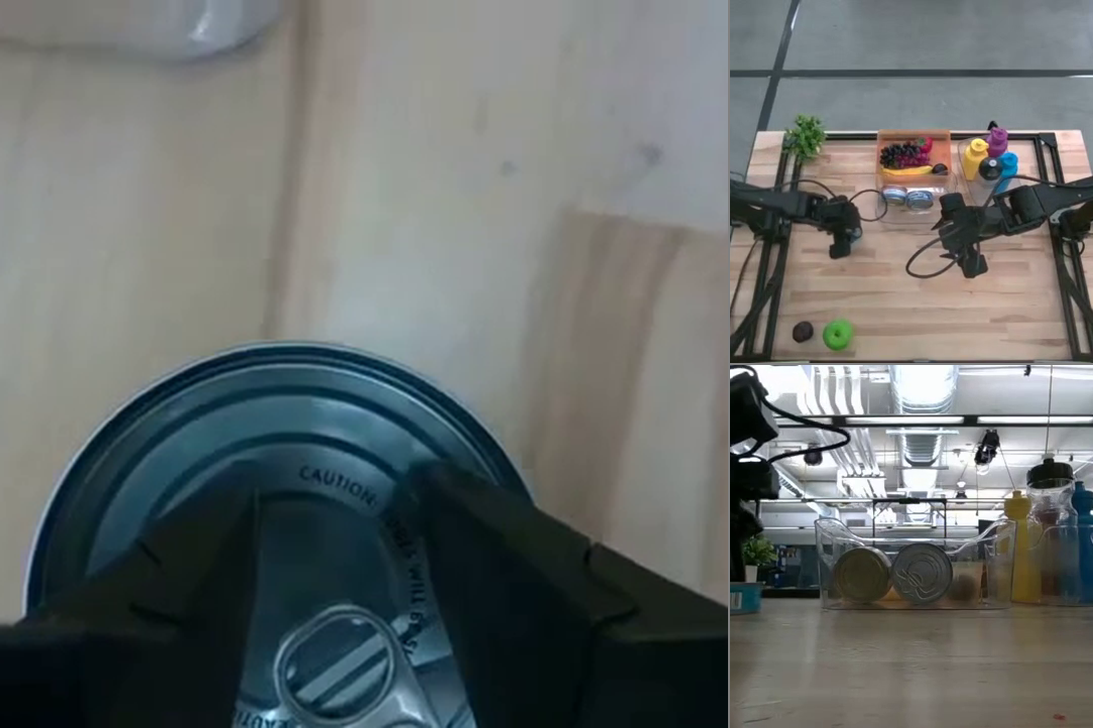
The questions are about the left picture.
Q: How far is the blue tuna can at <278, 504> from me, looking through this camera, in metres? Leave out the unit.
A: 0.111
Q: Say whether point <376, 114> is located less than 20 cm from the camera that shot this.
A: Yep.
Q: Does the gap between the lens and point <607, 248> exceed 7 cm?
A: Yep.
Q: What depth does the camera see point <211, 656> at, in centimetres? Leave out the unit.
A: 6.6
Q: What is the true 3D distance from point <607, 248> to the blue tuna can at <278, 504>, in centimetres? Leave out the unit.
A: 9.1
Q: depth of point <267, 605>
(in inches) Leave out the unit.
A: 4.2
